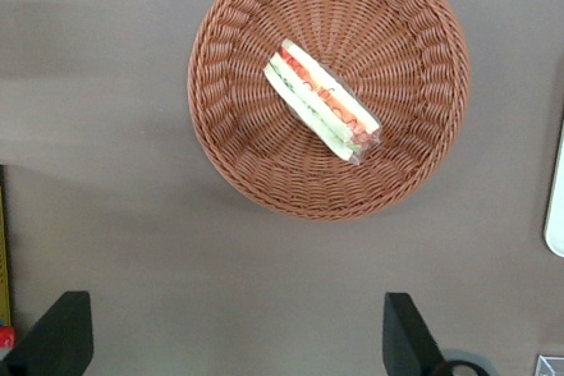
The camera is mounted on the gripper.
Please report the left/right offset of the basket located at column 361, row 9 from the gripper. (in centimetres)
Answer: 10.4cm right.
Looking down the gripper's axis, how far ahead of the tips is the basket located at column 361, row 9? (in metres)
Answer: 0.399m.
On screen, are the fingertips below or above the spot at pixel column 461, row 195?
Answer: Below.
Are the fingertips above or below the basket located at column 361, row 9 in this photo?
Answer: Below.
